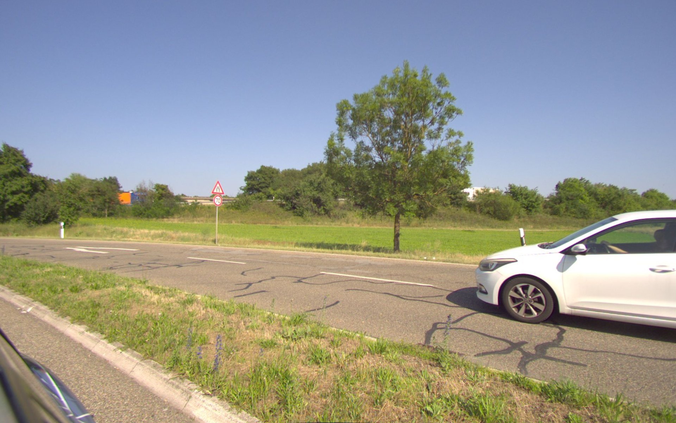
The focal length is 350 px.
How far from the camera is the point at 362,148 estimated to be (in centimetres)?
1427

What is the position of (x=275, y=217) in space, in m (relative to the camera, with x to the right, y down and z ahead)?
(-9.69, 1.13, 59.35)

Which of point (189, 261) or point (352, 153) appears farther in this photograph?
point (352, 153)

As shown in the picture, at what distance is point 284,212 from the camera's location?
6078 cm

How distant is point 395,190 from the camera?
14031mm

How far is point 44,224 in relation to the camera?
34699mm

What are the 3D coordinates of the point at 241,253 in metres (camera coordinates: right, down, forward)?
(-3.61, 1.65, 13.90)

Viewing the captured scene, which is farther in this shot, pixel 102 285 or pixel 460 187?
pixel 460 187

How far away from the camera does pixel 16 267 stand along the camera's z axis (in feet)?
29.7

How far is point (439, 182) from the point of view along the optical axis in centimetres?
1436

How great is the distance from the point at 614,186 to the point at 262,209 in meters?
73.1

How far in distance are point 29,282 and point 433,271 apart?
8820 millimetres

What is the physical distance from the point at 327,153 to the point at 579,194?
230ft

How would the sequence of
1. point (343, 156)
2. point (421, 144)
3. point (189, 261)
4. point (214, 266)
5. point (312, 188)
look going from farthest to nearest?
point (312, 188) → point (343, 156) → point (421, 144) → point (189, 261) → point (214, 266)

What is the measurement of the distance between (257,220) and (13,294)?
168 ft

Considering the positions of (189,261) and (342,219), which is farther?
(342,219)

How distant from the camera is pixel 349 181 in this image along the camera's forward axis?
48.3 ft

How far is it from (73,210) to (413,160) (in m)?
31.9

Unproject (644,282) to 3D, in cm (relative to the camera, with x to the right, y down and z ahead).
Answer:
(345, 77, 390)

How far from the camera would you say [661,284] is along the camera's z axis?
3825mm

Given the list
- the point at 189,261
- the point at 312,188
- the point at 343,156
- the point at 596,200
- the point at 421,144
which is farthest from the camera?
the point at 596,200

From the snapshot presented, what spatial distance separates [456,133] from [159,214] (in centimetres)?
5835

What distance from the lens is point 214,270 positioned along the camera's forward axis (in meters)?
9.47
